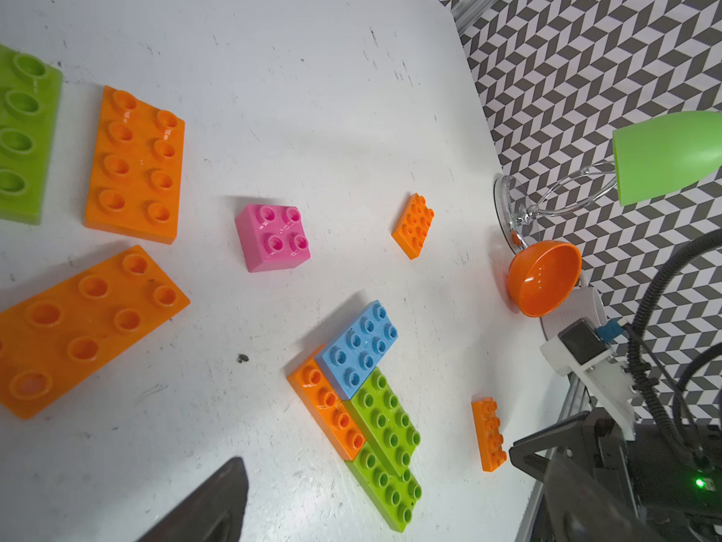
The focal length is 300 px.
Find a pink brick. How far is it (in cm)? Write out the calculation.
Pixel: (270, 228)
Edges: (241, 244), (303, 228)
Apparent size = √((303 - 241)² + (244 - 228)²) = 64 px
Physical size ≈ 3.7 cm
Distance = focal length × physical size / apparent size = 300 × 3.7 / 64 = 17.3 cm
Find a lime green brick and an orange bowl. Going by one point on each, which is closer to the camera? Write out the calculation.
Lime green brick: pixel (375, 409), depth ≈ 20.1 cm
Orange bowl: pixel (547, 266), depth ≈ 44.8 cm
Depths: 20.1 < 44.8
Answer: lime green brick
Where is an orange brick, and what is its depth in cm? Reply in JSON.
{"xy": [29, 352], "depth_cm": 10.5}
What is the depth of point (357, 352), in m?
0.202
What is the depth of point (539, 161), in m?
0.606
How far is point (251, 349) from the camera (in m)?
0.168
